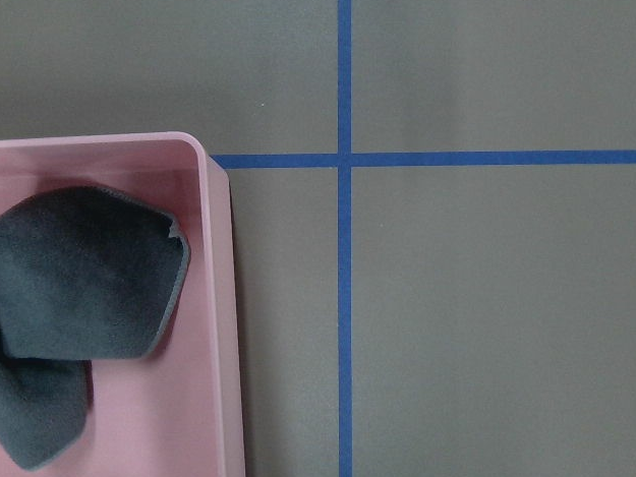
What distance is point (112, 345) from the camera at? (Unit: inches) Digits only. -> 13.1
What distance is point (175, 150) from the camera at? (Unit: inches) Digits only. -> 11.0
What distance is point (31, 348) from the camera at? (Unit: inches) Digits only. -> 12.5
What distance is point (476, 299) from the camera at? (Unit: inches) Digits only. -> 14.1
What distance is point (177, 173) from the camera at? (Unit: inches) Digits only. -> 13.9
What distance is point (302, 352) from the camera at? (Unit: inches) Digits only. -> 14.3
